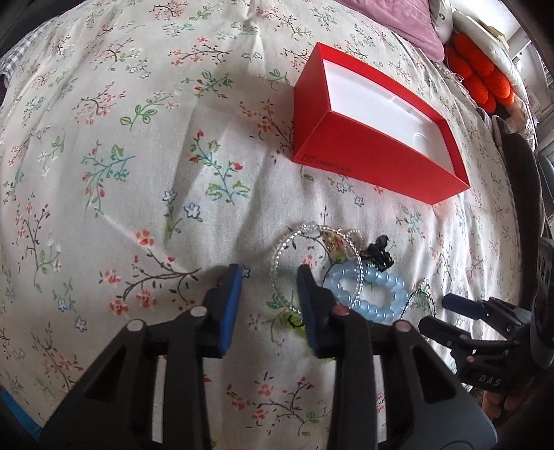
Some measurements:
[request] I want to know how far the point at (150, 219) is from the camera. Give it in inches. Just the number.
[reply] 4.3
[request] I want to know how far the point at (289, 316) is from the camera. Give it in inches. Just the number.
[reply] 4.7
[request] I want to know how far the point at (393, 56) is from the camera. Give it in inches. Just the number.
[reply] 9.7
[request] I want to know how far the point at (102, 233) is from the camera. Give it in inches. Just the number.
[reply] 3.9
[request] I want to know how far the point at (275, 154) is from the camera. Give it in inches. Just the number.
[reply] 5.7
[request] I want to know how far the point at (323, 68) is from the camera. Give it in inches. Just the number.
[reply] 4.5
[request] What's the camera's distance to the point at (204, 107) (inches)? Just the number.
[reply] 5.4
